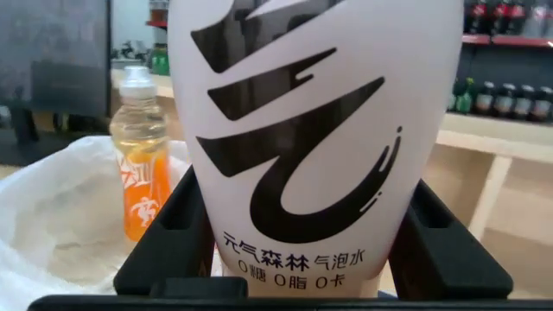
Looking at this photo, would you say the bag @ <52, 233> is nearer to the camera than point <15, 192>? (Y/N) N.
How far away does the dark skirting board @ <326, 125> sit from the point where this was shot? I can't find the dark skirting board in this picture.
Estimate the distance from the camera to point <203, 271>. It's about 0.082 metres away.
